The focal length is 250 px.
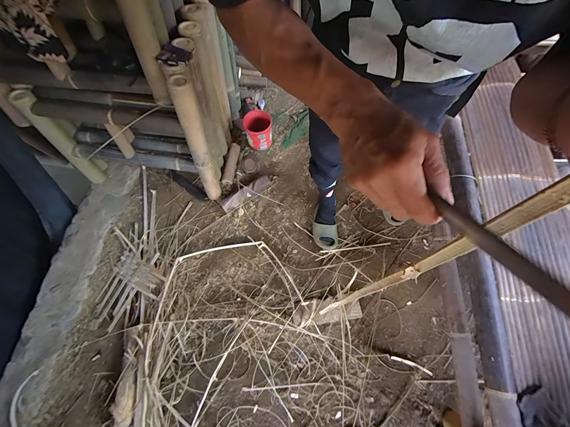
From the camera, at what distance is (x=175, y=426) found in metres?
0.98

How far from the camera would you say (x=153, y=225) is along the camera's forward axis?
1.24 metres

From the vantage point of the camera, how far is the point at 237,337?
1.07 meters

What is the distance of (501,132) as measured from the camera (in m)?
0.95

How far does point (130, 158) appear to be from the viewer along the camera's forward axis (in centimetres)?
110.4

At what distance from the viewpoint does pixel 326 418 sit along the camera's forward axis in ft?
3.26

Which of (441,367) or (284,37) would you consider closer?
(284,37)

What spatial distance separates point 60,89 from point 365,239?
1.32 m

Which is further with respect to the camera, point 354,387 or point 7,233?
point 7,233

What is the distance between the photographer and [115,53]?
2.636 feet

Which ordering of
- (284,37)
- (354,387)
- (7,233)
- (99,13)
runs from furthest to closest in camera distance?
(7,233) > (354,387) > (99,13) > (284,37)

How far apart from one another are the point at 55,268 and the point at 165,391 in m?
0.74

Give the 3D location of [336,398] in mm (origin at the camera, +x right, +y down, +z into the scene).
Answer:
(204, 739, 1008)

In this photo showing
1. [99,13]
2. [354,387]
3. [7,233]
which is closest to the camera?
[99,13]

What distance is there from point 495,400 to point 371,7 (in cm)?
100.3

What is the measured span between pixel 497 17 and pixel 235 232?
44.63 inches

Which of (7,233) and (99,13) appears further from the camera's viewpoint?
(7,233)

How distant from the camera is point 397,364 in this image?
1.02 metres

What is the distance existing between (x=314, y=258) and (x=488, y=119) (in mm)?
892

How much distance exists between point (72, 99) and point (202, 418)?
130.0 centimetres

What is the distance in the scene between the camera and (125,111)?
2.957 ft

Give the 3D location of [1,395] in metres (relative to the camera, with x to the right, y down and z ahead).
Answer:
(-1.107, 0.711, 0.986)

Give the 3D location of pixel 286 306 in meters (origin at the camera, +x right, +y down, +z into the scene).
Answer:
(0.005, 0.416, 1.124)
